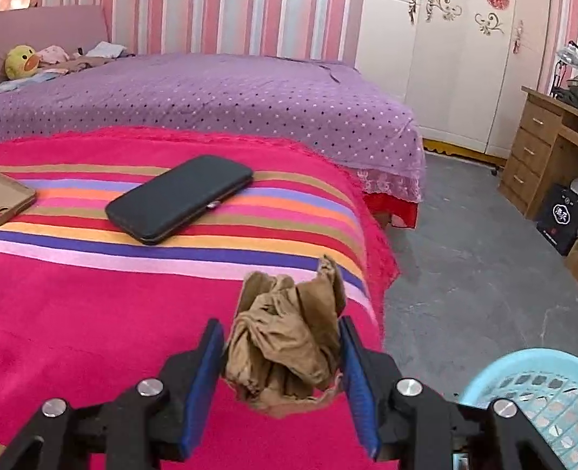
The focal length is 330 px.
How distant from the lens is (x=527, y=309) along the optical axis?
38.74 inches

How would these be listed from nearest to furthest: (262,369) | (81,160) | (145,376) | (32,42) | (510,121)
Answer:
(262,369)
(145,376)
(81,160)
(32,42)
(510,121)

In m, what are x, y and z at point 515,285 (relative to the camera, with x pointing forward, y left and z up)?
(1.093, -0.900, -0.198)

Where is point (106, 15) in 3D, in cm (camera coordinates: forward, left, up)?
(224.6, 166.3, 204.0)

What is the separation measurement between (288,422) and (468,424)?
0.118 m

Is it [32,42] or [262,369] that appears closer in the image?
[262,369]

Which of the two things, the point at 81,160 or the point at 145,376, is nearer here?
the point at 145,376

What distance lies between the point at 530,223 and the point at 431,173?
2.315ft

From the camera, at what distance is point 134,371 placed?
17.1 centimetres

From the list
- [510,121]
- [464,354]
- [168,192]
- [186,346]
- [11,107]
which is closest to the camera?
[186,346]

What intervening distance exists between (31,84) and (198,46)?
1.643 metres

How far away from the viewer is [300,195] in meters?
0.360

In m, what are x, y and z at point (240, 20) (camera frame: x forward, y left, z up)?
(2.371, 0.390, 1.812)

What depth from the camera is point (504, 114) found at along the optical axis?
2.119 meters

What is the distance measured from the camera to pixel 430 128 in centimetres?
226.4

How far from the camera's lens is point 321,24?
2388mm

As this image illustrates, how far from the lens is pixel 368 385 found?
7.9 cm

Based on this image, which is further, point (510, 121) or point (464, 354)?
point (510, 121)

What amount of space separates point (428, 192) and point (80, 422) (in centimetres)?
183.5

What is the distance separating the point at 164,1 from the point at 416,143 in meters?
2.620

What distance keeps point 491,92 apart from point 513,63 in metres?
0.334

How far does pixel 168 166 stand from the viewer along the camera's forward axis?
0.380 meters

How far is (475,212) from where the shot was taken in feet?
5.163
